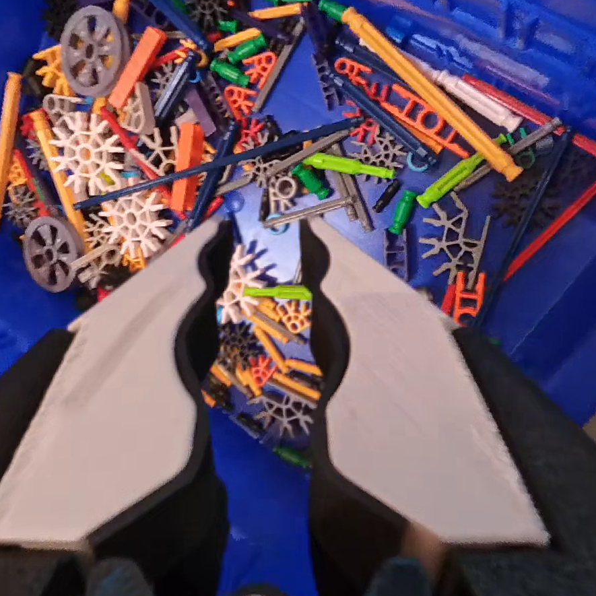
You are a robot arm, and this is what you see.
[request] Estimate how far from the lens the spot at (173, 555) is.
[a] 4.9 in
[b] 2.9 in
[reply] b
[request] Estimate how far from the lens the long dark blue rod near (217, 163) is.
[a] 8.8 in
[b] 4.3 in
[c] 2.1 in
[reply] a
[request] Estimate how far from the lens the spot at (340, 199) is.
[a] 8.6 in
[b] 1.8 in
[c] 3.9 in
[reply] a
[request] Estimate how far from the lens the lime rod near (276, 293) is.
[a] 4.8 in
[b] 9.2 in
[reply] b
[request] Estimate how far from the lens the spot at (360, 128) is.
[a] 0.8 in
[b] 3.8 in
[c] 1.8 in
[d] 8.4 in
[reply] d
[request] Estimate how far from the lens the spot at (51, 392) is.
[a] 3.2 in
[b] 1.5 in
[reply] a
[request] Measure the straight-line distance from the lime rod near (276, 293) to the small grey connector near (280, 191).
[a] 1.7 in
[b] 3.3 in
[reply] a
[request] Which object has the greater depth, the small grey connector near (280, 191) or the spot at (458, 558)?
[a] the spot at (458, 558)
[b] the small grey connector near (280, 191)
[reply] b
